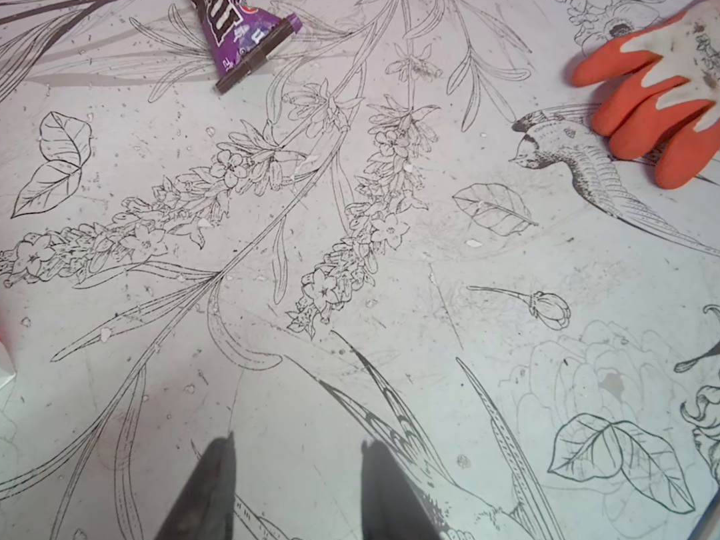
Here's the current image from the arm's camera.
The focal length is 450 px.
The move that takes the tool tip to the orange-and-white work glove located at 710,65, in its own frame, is 28.9 cm right, 3.2 cm up and 26.1 cm forward.
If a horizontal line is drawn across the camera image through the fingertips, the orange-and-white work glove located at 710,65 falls above it.
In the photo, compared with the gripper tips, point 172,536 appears lower.
